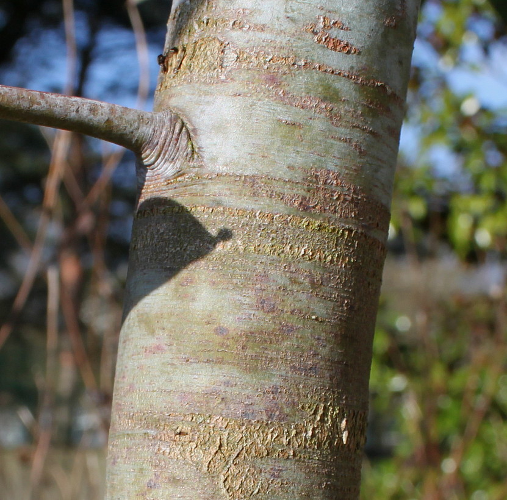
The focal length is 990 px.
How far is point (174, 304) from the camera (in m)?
0.414
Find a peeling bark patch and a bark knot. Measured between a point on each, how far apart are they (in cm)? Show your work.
Peeling bark patch: pixel (327, 37), depth ≈ 43.1 cm
Bark knot: pixel (166, 146), depth ≈ 42.8 cm
Difference across the image ≈ 8.5 cm
Depth difference = 43.1 - 42.8 = 0.3 cm
Total distance = √(difference across the image² + depth difference²) = √(8.5² + 0.3²) = 8.5 cm
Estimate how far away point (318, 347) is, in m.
0.410
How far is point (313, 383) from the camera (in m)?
0.407
